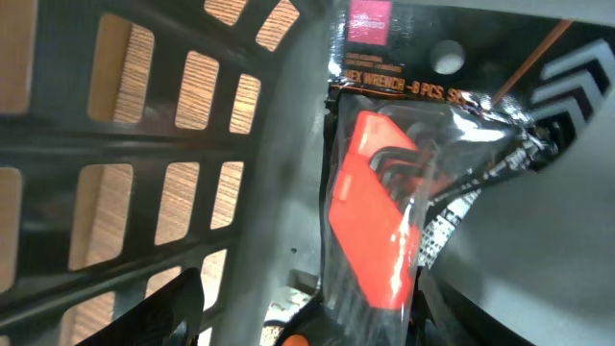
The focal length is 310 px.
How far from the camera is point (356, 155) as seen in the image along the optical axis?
89 mm

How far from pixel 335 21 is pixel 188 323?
102mm

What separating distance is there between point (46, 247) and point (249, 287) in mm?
84

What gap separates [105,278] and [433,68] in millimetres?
110

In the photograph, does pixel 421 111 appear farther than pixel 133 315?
Yes

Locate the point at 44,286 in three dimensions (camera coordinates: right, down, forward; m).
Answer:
(-0.056, 0.024, 0.065)

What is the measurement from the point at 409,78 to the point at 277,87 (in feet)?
0.151

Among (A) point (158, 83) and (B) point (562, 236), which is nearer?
(A) point (158, 83)

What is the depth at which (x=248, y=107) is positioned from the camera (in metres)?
0.107

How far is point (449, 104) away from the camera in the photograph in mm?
95

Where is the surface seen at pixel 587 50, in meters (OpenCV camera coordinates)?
(0.083, -0.037, 0.092)

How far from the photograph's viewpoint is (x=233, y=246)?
125mm

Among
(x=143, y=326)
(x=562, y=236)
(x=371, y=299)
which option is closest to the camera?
(x=143, y=326)

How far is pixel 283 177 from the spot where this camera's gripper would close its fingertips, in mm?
49

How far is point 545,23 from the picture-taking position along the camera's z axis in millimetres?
92

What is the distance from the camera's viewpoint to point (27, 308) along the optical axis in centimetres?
6.4

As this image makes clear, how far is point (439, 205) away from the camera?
98mm

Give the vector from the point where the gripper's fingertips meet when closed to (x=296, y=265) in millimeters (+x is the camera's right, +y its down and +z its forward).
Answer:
(-4, 7, 42)

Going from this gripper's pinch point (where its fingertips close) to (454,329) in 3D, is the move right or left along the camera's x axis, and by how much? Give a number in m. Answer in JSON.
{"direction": "right", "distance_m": 0.033}

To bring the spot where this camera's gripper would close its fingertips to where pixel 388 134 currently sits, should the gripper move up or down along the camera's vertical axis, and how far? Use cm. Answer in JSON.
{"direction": "up", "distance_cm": 4.5}

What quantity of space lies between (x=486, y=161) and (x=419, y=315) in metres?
0.050

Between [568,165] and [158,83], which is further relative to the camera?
[568,165]

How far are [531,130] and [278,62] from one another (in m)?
0.084

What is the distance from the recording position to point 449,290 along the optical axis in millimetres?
76

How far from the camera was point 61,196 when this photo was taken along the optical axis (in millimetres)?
62

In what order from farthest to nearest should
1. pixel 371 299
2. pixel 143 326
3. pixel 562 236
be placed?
pixel 562 236
pixel 371 299
pixel 143 326

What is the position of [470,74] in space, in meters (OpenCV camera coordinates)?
(0.050, -0.030, 0.095)
